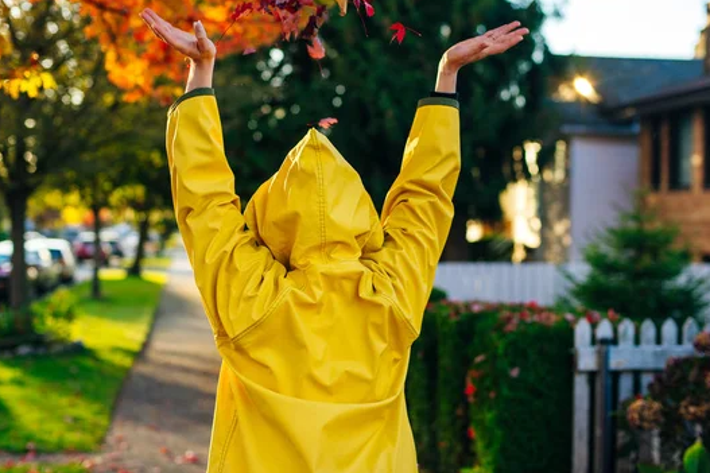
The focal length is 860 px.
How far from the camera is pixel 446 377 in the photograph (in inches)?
251

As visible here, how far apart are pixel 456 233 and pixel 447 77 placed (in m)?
12.7

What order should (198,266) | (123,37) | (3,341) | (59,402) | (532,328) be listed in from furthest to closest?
(3,341)
(59,402)
(123,37)
(532,328)
(198,266)

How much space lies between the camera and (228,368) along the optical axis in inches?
105

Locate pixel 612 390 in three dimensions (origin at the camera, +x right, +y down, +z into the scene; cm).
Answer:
(165, 98, 554)

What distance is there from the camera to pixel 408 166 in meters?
2.84

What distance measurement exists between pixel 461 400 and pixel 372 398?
3.77 m

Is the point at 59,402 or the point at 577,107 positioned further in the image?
the point at 577,107

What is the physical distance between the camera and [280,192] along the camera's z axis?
2.55m

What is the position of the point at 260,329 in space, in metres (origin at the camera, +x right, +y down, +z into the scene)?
(-0.27, 0.27, 2.46)

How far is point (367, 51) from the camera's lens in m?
13.8

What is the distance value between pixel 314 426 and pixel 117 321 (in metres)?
16.4

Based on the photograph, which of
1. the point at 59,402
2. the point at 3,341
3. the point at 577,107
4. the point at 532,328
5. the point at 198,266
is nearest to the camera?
the point at 198,266

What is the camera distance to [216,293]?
97.5 inches

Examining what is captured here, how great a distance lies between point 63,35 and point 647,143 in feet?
39.2

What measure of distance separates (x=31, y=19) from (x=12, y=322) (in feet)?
14.8

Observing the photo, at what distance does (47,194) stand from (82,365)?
40.5 ft

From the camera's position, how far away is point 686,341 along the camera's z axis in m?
5.60

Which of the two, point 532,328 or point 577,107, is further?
point 577,107

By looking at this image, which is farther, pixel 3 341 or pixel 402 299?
pixel 3 341

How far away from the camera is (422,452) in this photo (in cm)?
693

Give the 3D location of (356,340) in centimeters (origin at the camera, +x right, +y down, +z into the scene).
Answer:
(0, 31, 255)

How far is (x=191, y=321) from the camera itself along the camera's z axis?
62.7 feet
